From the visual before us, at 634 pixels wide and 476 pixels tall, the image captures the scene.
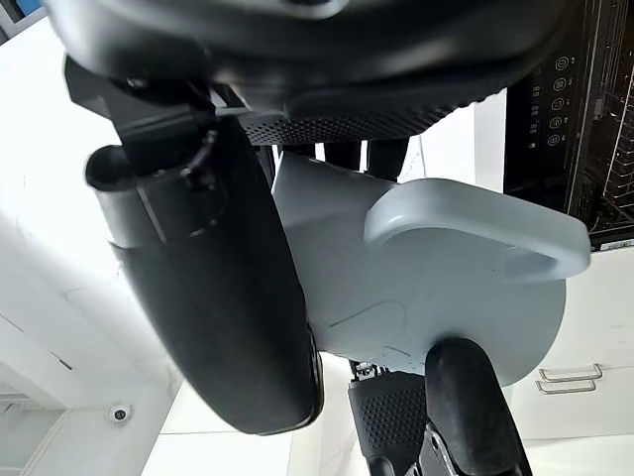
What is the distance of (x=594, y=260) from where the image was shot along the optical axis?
53.3cm

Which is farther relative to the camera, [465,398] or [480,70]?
[465,398]

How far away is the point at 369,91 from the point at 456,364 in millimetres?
92

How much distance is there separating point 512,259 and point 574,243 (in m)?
0.016

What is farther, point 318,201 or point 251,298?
point 318,201

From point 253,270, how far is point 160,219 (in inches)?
0.80

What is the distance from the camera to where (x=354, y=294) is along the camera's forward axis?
0.093 meters

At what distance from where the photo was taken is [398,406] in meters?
0.190

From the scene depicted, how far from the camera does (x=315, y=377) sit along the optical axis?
0.298 ft

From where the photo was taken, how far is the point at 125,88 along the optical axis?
0.160 ft

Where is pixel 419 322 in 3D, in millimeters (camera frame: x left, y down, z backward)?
(-35, 25, -100)

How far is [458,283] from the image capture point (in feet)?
0.317

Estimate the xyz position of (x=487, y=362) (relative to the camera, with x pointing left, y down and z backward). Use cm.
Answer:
(-6.0, 4.0, -10.4)

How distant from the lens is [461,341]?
104 mm

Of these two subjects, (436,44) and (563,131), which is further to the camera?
(563,131)

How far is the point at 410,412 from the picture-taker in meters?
0.188

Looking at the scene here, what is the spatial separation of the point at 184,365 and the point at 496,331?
0.333ft

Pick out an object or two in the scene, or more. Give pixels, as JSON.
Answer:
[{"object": "handle", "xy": [475, 231]}]
